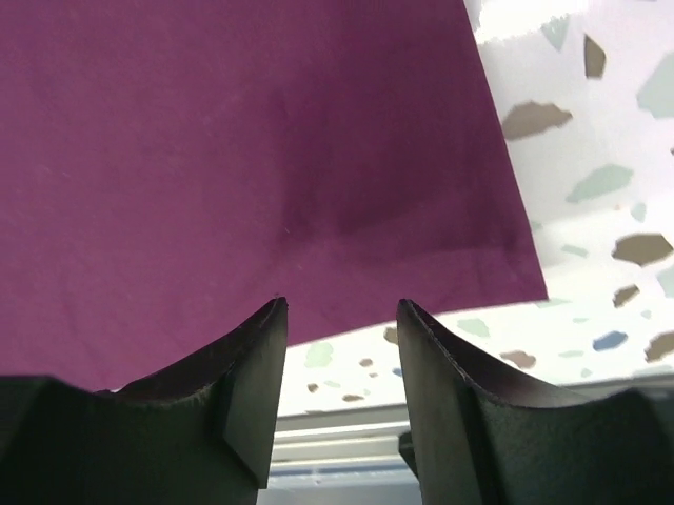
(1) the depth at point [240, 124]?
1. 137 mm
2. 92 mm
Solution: 1. 137 mm
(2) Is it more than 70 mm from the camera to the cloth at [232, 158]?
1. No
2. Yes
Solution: 2. Yes
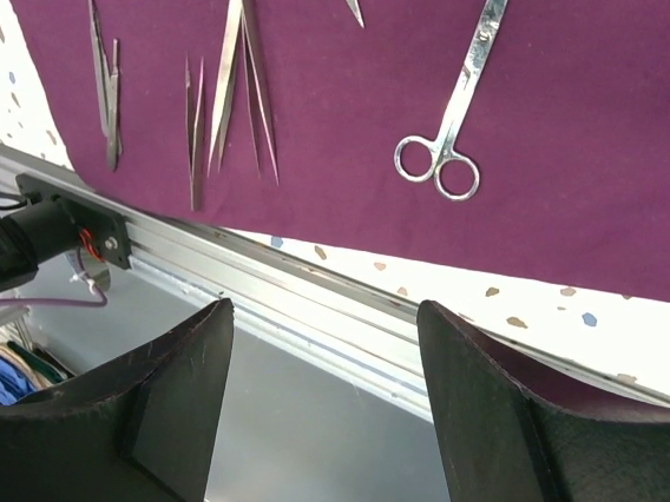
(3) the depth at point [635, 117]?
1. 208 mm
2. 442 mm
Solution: 1. 208 mm
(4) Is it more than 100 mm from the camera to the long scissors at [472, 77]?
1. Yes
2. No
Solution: 1. Yes
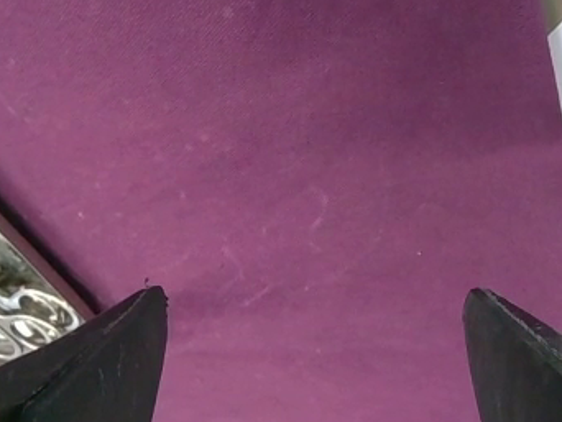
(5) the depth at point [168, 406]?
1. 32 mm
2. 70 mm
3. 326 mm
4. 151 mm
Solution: 3. 326 mm
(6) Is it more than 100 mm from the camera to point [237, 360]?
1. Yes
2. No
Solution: 1. Yes
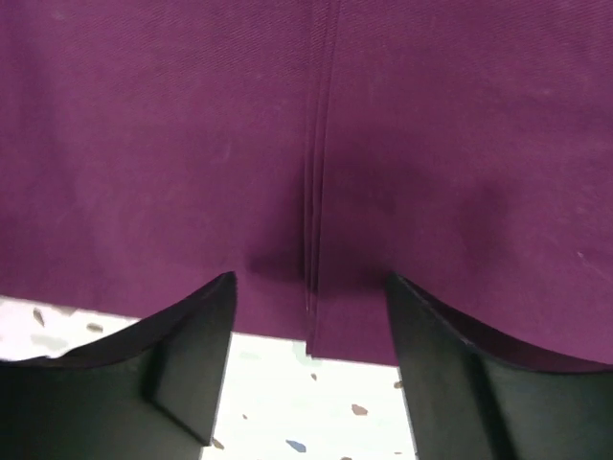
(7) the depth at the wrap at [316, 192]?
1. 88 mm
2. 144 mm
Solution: 2. 144 mm
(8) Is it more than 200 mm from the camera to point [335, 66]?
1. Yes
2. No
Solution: 2. No
